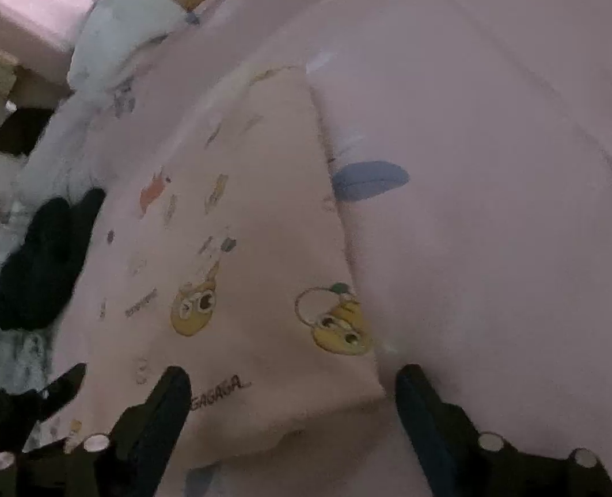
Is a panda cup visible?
nope
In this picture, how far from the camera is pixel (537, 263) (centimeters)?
8.3 cm
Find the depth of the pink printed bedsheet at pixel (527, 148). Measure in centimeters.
10.4 cm
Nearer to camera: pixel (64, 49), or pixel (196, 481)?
pixel (196, 481)
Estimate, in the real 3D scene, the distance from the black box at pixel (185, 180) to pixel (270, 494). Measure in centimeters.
not in this picture
